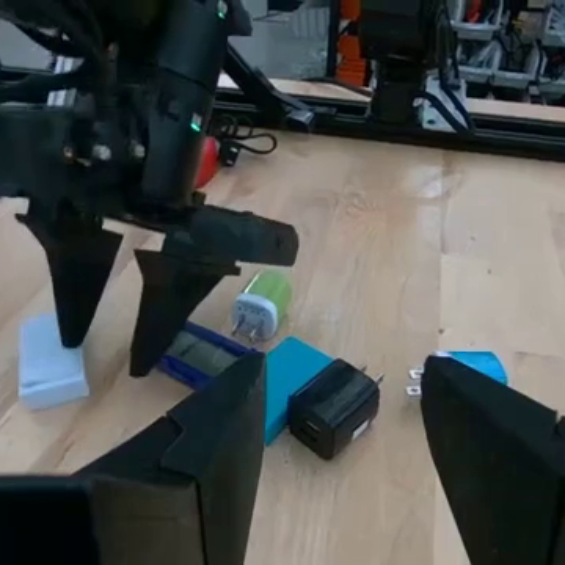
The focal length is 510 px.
the black charger real width = 1.3 inches
true distance the black charger at pixel (335, 410) to the green-and-white plug at pixel (258, 306) = 3.6 inches
the black charger overall length = 1.9 inches
estimated depth of the black charger = 9.9 inches
sensor-to-green-and-white plug distance = 12.4 inches
